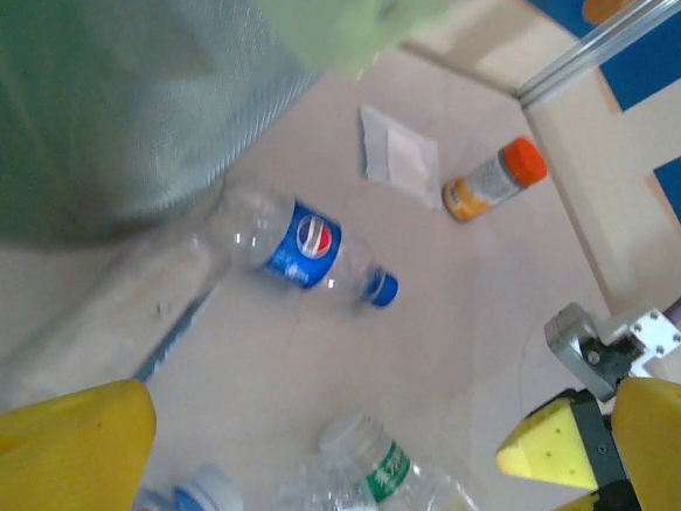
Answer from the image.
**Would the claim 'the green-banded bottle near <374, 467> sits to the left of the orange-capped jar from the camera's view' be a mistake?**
No.

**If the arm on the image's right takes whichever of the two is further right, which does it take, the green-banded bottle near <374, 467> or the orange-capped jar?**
The orange-capped jar.

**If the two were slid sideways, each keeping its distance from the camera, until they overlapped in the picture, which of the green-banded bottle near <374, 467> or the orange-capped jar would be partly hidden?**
The orange-capped jar.

